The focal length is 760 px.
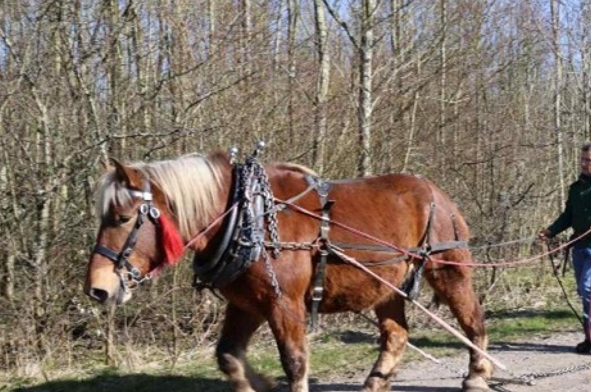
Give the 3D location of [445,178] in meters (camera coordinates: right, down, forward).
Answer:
(2.39, -0.28, 11.95)

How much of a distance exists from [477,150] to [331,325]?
5358 mm

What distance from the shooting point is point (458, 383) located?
6298 mm

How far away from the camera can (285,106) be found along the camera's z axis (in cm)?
995

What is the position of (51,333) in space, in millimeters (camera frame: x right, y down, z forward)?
(-2349, 1322, 7466)

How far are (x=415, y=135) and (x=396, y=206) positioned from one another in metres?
6.11

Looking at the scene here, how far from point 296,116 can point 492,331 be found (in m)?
3.69

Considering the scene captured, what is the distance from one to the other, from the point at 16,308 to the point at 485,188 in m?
7.87

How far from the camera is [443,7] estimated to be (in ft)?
43.1

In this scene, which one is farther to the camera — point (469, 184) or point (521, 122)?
point (521, 122)

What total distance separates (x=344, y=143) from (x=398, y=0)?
5.33 meters

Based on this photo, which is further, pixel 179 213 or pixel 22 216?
pixel 22 216

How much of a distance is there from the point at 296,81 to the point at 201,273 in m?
5.56

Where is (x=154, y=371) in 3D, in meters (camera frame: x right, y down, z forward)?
(-1.30, 1.62, 7.13)

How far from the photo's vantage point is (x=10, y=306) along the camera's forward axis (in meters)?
7.38

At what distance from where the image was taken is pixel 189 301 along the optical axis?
8.41 metres

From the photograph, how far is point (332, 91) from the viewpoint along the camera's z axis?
11182mm

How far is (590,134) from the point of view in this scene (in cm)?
1439

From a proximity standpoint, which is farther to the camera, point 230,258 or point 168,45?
point 168,45

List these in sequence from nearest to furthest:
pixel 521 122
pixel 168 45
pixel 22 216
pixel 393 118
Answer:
pixel 22 216 → pixel 168 45 → pixel 393 118 → pixel 521 122

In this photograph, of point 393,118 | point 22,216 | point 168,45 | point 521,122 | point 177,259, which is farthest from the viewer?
point 521,122

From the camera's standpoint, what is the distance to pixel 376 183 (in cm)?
599

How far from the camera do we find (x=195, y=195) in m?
5.01
